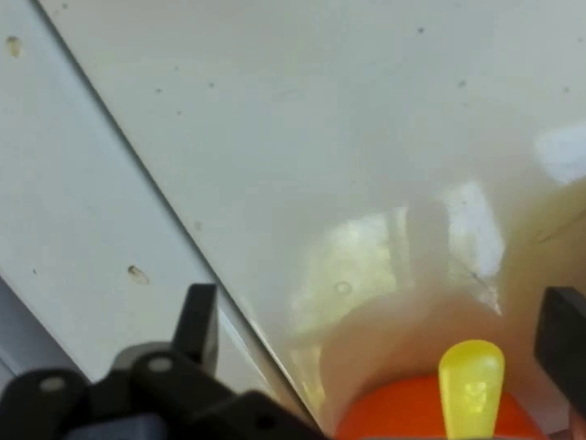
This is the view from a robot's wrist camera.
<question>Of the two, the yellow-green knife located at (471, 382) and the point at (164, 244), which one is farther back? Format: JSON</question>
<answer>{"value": "point at (164, 244)"}</answer>
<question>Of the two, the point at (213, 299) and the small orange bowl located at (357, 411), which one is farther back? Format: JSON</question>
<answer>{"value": "small orange bowl located at (357, 411)"}</answer>
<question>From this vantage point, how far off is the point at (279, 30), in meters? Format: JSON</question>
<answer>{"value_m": 0.214}</answer>
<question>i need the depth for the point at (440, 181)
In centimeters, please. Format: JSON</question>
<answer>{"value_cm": 24.0}</answer>
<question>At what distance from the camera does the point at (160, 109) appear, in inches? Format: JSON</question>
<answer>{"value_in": 9.0}</answer>
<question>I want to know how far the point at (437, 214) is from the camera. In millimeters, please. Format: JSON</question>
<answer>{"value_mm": 246}</answer>
